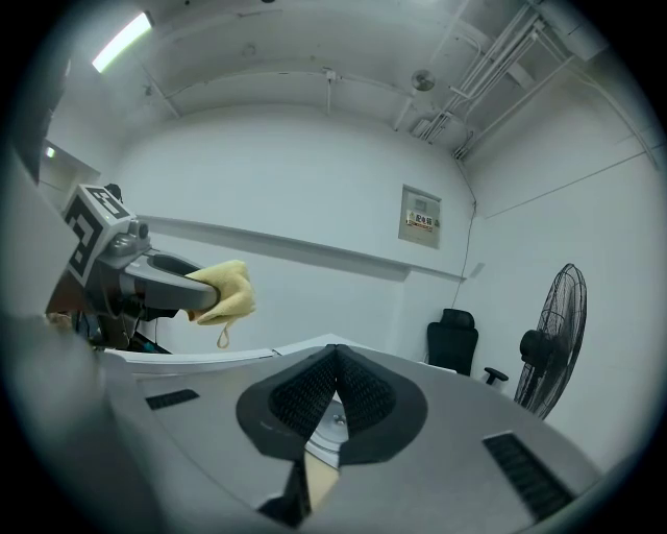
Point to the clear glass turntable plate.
The camera can't see the clear glass turntable plate from here.
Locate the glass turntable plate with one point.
I'd need a view that shows the glass turntable plate, and this one doesn't.
